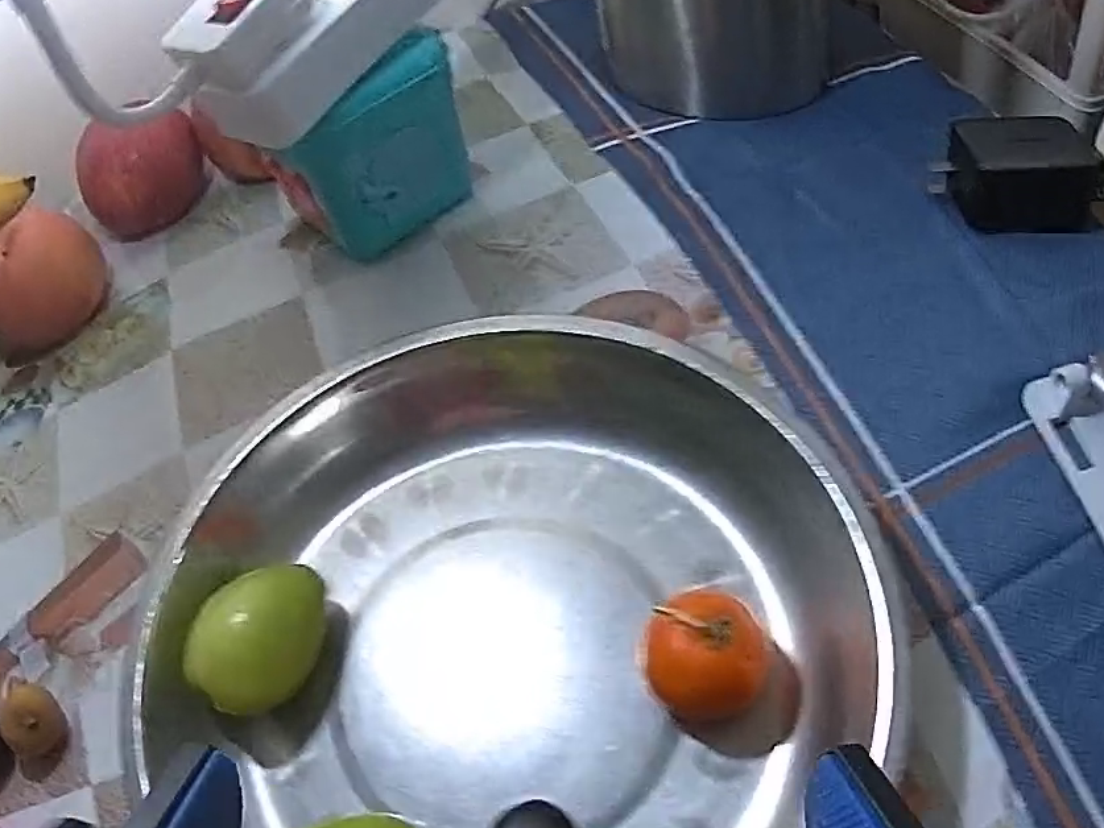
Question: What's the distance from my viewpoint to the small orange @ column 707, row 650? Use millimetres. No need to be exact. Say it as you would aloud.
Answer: two hundred twelve millimetres

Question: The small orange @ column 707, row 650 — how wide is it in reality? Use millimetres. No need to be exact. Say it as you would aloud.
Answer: thirty-six millimetres

